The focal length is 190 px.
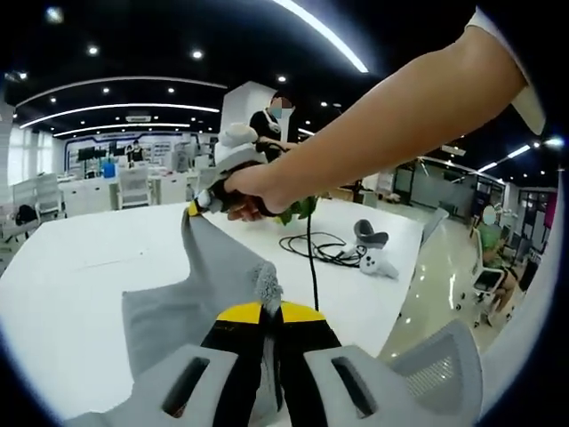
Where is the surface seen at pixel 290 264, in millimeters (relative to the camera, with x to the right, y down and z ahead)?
(33, 143, 547)

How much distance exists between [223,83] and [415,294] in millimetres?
5060

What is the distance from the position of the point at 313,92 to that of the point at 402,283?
437.1cm

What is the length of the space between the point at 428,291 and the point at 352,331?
7.690ft

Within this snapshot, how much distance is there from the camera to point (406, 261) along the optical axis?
0.589 meters

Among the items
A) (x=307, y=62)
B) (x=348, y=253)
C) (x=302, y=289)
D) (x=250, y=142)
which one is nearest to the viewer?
(x=250, y=142)

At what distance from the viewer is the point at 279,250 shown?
63.3cm

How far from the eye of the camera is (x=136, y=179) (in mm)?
2094

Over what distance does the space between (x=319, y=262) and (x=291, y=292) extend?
182 millimetres

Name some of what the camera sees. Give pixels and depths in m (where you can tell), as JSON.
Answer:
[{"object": "black cable", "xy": [313, 249]}, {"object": "white table", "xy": [62, 268]}, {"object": "white controller", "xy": [373, 254], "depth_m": 0.527}]

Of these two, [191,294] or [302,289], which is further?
[302,289]

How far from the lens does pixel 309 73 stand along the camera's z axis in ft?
9.373

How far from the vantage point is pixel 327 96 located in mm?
3654

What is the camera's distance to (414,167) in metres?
5.166

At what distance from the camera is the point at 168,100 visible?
12.366ft

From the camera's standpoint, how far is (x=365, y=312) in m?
0.352

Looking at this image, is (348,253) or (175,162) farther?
(175,162)

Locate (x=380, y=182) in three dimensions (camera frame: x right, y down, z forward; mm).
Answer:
(3723, -1221, 6108)
